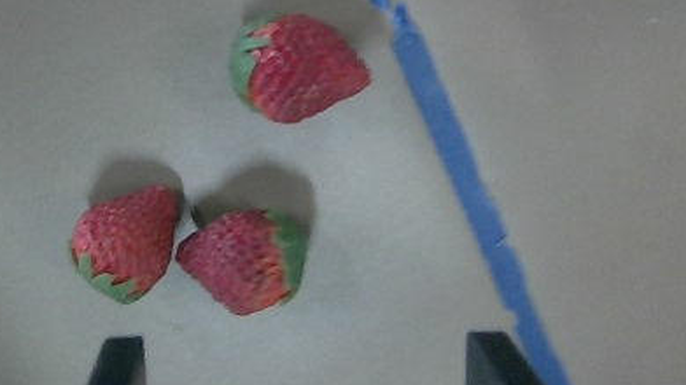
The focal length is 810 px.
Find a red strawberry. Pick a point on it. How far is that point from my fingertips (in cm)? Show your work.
Where the fingertips would meet: at (303, 375), depth ≈ 16.0 cm
Red strawberry: at (296, 67), depth ≈ 22.1 cm
Forward = object depth − fingertip depth = 22.1 − 16.0 = 6.1 cm
Right of the fingertips ≈ 0.3 cm
Down from the fingertips ≈ -6.2 cm
Straight-line distance = √(forward² + right² + down²) = √(6.1² + 0.3² + (-6.2)²) = 8.7 cm
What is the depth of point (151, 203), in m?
0.25
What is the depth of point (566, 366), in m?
0.27
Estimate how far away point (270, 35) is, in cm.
22.4
